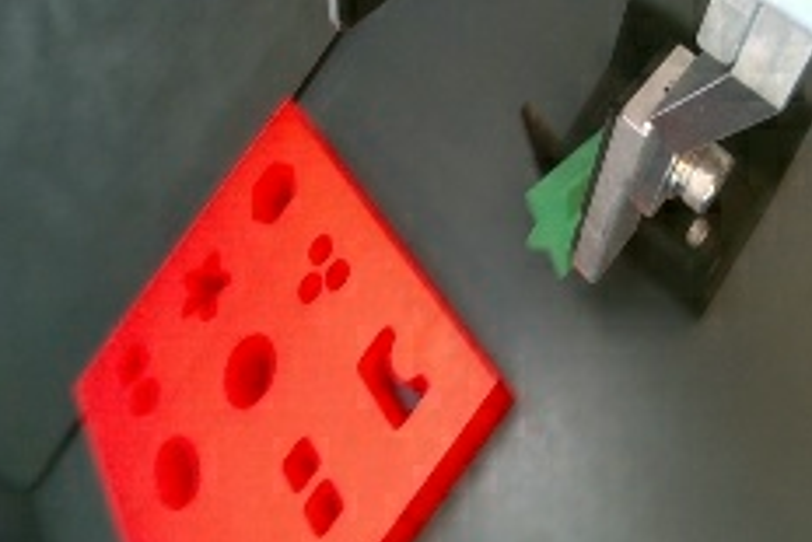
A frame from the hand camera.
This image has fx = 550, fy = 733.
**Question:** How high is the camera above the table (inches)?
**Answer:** Roughly 14 inches

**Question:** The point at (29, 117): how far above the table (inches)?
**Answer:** Roughly 4 inches

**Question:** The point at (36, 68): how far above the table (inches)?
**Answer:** Roughly 5 inches

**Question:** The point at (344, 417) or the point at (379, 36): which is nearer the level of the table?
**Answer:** The point at (379, 36)

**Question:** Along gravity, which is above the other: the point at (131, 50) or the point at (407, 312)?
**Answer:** The point at (131, 50)

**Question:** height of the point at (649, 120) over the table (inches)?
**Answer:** Roughly 10 inches

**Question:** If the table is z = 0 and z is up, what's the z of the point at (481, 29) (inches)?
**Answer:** Roughly 0 inches

